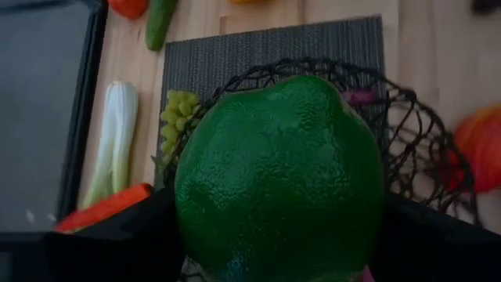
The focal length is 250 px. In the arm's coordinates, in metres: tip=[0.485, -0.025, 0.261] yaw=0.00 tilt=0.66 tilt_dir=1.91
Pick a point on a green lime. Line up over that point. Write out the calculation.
Green lime: pixel (278, 180)
Going straight down, the gripper lands at: (275, 187)
Offset right in the picture ≈ 0.009 m
Offset up in the picture ≈ -0.003 m
Picture right, in the arm's axes = (cos(yaw), sin(yaw)) = (cos(0.00), sin(0.00)) = (1.000, 0.000)
Picture up, in the arm's axes = (-sin(yaw), cos(yaw)) = (0.000, 1.000)
Move = offset right × picture right + offset up × picture up = 0.009 × (1.000, 0.000) + (-0.003) × (0.000, 1.000) = (0.009, -0.003) m
Goal = tip + move = (0.485, -0.025) + (0.009, -0.003) = (0.494, -0.028) m
Distance to move = √(0.009² + (-0.003)²) = 0.009 m
Already lined up (within 0.02 m)? 0.009 < 0.02, so yes
